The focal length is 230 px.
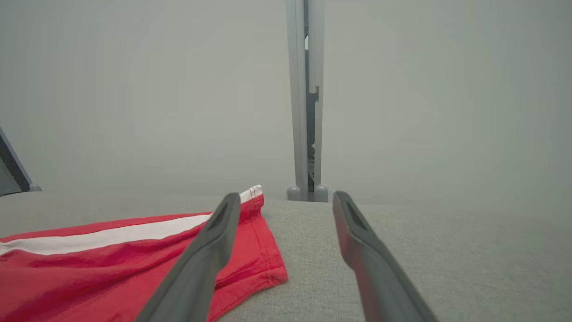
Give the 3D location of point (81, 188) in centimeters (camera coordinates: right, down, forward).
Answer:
(-71.4, 9.5, 77.3)

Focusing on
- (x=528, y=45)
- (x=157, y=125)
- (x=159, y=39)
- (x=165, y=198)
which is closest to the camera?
(x=165, y=198)

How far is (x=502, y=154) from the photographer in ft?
1.743

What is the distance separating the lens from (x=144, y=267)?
0.213 m

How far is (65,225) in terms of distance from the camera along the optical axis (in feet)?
1.031

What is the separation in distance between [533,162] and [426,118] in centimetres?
28.0

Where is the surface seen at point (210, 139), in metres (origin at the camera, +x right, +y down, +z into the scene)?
(-0.208, -0.057, 0.638)

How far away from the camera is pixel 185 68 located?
0.574 m

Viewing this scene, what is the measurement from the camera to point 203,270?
0.220 ft

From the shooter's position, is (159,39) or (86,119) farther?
(86,119)

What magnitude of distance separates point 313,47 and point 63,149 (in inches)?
32.65

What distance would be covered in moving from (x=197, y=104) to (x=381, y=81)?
0.447m

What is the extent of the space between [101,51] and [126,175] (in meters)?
0.355

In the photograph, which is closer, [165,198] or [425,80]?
[165,198]

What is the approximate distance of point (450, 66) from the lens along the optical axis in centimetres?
48.7

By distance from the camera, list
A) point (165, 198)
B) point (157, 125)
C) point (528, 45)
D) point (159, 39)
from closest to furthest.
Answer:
point (165, 198), point (528, 45), point (159, 39), point (157, 125)

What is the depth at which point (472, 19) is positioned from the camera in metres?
0.449

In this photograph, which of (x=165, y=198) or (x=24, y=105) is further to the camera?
(x=24, y=105)

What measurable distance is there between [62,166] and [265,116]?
734mm

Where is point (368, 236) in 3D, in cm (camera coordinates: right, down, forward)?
(3.0, 2.7, 8.2)

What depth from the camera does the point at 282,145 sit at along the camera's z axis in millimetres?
617

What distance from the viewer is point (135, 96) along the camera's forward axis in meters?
0.618

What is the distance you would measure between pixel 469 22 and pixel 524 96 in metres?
0.198
